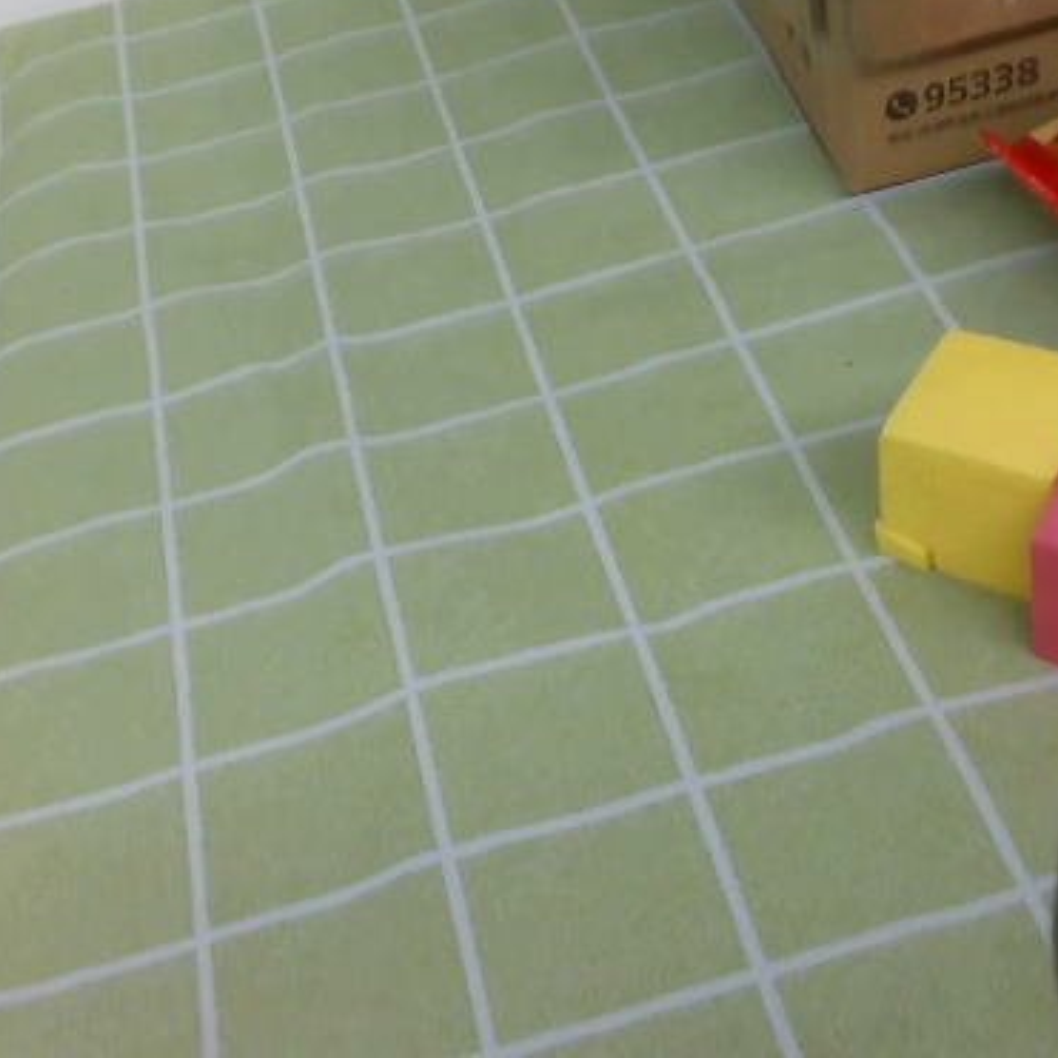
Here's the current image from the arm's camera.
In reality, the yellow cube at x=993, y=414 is 3.5 cm wide.
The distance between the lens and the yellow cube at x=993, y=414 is 34.0 cm.
